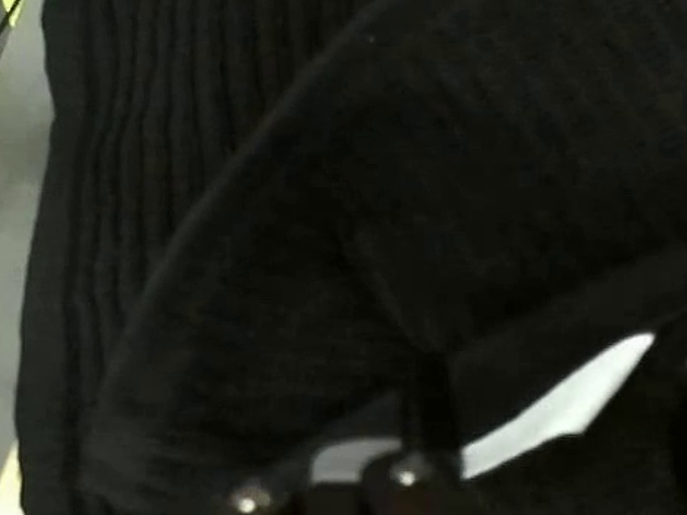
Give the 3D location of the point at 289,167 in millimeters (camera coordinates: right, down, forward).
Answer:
(-10, -17, 207)

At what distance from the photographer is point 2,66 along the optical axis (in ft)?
4.885

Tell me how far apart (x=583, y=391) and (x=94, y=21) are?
0.154 metres

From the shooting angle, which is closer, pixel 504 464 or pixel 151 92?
pixel 504 464

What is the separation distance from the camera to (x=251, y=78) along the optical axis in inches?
9.59

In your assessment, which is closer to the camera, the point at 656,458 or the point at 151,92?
the point at 656,458

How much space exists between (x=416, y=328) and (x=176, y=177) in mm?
70

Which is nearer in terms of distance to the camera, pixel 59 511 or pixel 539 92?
pixel 539 92

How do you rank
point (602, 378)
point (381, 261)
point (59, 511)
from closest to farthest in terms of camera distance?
point (602, 378) → point (381, 261) → point (59, 511)

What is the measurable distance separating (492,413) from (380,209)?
4.9 centimetres

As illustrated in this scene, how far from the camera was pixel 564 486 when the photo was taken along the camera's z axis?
0.204m

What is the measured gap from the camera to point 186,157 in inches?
9.63

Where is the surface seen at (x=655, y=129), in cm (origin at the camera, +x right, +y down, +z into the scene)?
(5.9, -2.4, 20.3)

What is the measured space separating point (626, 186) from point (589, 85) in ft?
0.067

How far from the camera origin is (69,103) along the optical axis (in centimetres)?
27.0

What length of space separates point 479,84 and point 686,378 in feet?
0.232

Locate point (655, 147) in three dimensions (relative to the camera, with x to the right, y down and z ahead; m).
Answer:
(0.059, -0.021, 0.203)

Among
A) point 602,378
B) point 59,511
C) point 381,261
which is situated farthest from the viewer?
point 59,511

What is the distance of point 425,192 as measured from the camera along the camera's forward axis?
213 millimetres

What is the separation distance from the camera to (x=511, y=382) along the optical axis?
0.196 metres

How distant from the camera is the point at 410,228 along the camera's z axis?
8.48 inches

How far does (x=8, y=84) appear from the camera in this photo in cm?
148.4

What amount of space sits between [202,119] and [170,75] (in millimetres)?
15
